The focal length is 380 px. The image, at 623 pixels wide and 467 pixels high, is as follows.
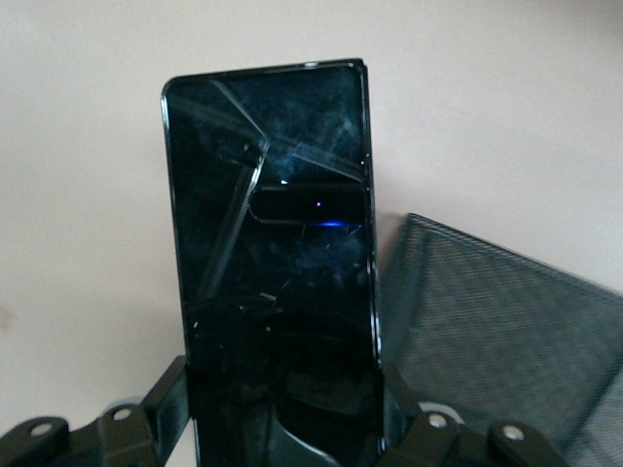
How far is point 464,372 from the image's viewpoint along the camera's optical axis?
13.75 inches

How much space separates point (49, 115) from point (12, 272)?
0.148 metres

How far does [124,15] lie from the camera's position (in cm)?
29.2

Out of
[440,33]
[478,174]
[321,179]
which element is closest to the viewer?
[321,179]

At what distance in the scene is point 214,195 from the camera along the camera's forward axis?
0.124 meters

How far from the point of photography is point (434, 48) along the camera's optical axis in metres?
0.294

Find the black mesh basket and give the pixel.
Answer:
[505, 330]

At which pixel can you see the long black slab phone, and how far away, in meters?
[272,283], 0.125 meters

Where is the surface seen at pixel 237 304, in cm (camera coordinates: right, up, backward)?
(-2.6, -2.3, -12.7)

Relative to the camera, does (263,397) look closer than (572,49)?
Yes

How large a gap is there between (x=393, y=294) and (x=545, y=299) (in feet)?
0.444

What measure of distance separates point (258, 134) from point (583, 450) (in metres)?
0.428

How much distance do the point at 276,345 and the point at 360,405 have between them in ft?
0.116

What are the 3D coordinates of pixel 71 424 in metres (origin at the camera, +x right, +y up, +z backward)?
(-0.242, -0.189, -0.372)

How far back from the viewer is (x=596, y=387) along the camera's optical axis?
1.145ft

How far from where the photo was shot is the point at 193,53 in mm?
297

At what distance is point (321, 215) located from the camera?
4.80 inches

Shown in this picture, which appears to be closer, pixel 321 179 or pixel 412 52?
pixel 321 179

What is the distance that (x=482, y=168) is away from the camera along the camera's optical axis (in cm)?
31.2
